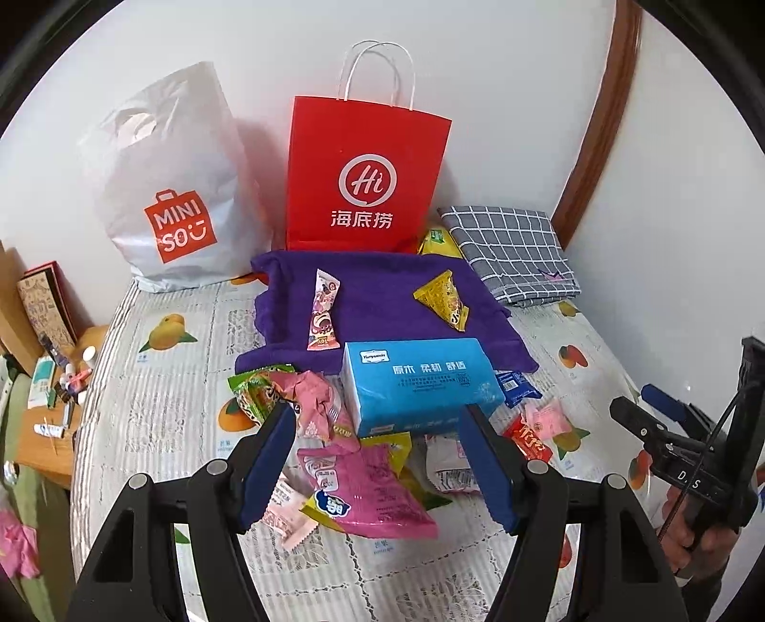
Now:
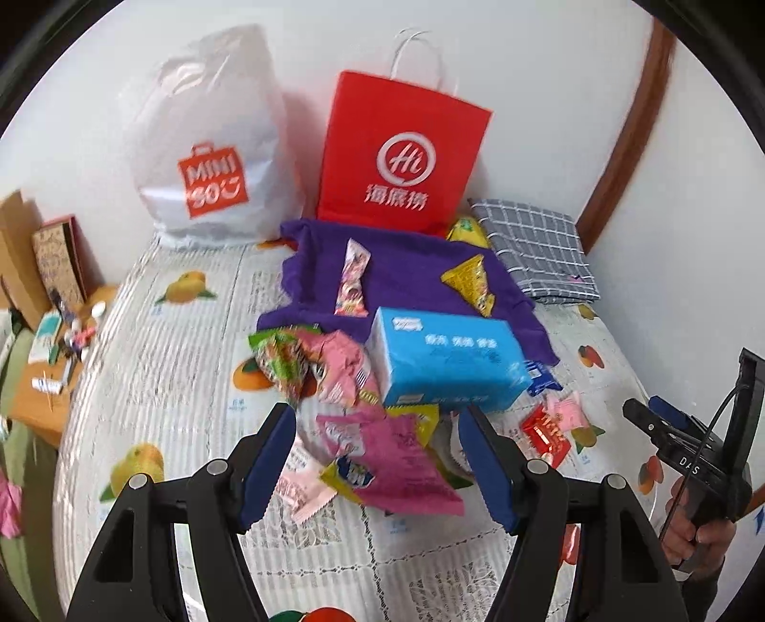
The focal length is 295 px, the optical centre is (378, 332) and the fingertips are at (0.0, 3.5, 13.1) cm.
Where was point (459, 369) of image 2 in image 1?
[428, 396]
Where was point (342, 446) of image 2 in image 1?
[318, 482]
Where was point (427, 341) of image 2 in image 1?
[395, 371]
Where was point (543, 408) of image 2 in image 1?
[522, 419]
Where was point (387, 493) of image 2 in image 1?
[364, 521]
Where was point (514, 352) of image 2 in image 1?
[485, 371]
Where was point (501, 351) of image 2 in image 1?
[470, 372]
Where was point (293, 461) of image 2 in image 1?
[278, 496]
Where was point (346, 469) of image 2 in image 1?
[325, 501]
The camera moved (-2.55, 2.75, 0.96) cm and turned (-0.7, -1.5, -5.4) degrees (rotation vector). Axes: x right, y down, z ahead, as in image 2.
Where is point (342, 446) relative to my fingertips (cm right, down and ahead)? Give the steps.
Same point in image 1: (318, 482)
Lens distortion: too large to triangulate
Estimated depth ≈ 19.0 cm
Right of the camera ≈ -2.5 cm
Down from the camera ≈ 7.8 cm
From the fingertips = (right, down, depth) - fingertips = (-2.5, 7.8, 19.0) - (0.0, 3.5, 13.1) = (-2.5, 4.3, 5.9) cm
Between the fingers? no
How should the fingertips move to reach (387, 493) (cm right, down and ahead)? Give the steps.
Same point in image 1: (364, 521)
Lens distortion: too large to triangulate
Estimated depth ≈ 17.9 cm
Right of the camera ≈ 0.6 cm
Down from the camera ≈ 10.9 cm
From the fingertips = (right, down, depth) - fingertips = (0.6, 10.9, 17.9) - (0.0, 3.5, 13.1) = (0.6, 7.4, 4.8) cm
Between the fingers? no
